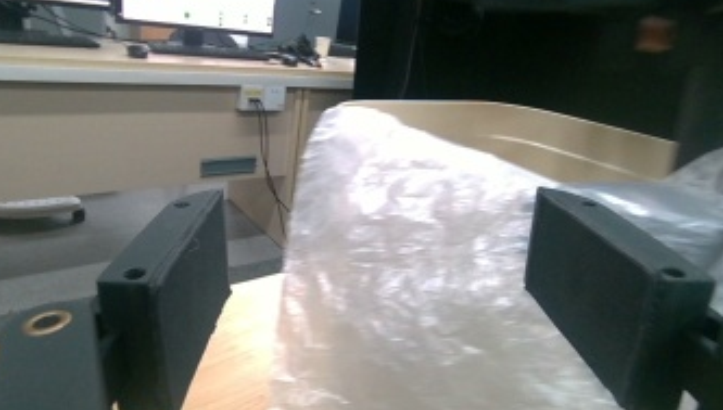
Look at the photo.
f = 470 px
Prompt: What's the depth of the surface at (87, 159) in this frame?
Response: 138.2cm

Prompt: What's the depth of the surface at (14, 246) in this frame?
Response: 164.8cm

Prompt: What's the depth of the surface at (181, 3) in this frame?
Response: 169.0cm

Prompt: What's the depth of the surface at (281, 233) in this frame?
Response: 195.7cm

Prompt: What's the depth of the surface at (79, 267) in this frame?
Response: 159.8cm

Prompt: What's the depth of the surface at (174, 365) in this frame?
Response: 7.2cm

